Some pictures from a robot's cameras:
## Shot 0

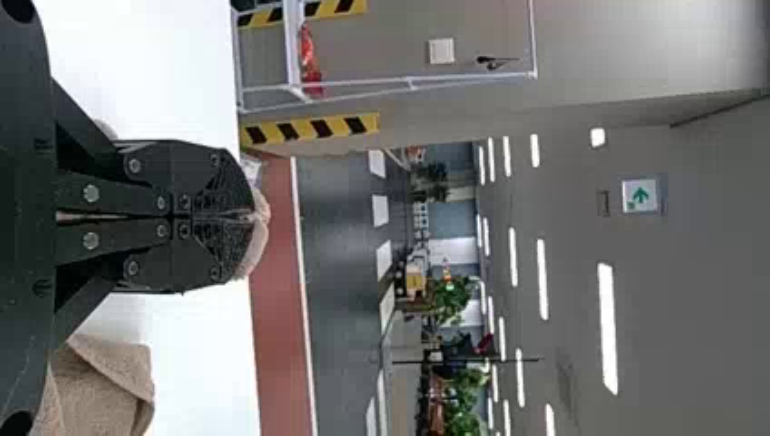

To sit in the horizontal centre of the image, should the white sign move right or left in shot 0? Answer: left
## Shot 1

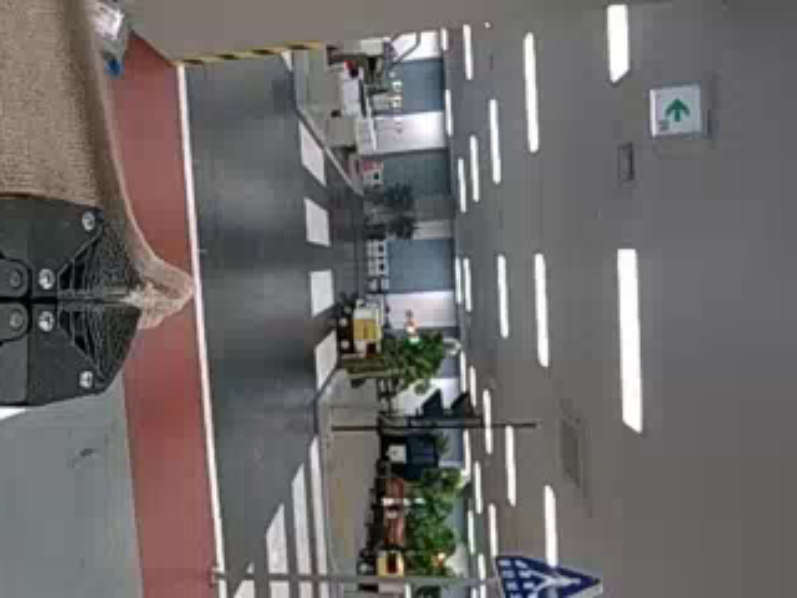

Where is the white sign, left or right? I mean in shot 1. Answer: right
